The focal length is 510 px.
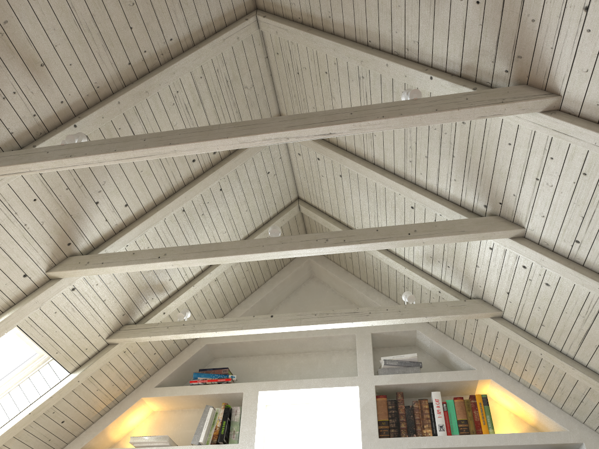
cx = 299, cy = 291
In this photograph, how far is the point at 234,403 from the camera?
3.25 m

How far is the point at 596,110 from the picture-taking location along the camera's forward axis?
155 cm

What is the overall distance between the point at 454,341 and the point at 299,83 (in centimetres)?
171

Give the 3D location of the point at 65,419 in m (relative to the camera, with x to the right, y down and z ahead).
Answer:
(-1.35, 0.74, 2.97)

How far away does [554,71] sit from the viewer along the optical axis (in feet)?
5.13

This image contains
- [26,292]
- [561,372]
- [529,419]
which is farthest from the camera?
[529,419]

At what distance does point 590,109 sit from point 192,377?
108 inches

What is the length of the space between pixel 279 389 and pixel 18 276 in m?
1.53

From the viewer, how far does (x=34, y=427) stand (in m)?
2.84

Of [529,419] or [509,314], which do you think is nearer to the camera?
[509,314]

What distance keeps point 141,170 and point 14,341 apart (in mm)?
1191

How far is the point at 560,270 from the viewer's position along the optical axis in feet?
6.67

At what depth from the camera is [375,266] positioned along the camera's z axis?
10.5ft

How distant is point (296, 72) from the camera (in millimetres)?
2488

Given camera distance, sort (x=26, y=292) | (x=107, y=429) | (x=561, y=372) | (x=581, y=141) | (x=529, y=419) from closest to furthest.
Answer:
(x=581, y=141) < (x=26, y=292) < (x=561, y=372) < (x=529, y=419) < (x=107, y=429)

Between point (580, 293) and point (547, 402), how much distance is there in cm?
94

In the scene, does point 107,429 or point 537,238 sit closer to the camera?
point 537,238

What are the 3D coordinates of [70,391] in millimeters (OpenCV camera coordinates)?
(-1282, 564, 2880)

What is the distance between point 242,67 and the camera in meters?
2.51

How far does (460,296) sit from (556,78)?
1.32 m

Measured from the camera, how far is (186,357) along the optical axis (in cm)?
333

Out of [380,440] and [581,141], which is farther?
[380,440]

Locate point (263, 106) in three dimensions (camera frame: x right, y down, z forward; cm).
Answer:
(-19, -98, 273)
